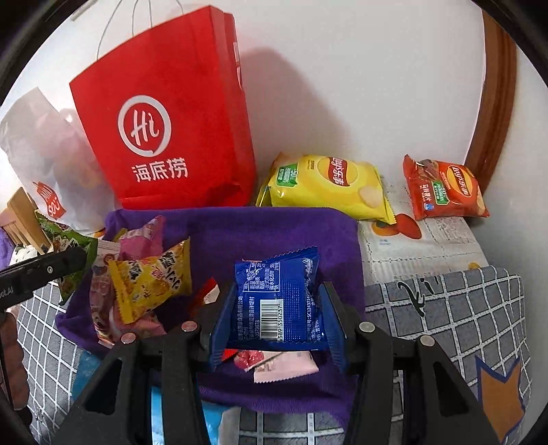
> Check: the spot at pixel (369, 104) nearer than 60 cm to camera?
yes
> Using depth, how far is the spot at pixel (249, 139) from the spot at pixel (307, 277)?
25.7 cm
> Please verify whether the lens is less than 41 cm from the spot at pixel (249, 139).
yes
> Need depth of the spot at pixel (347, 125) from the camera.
30.2 cm
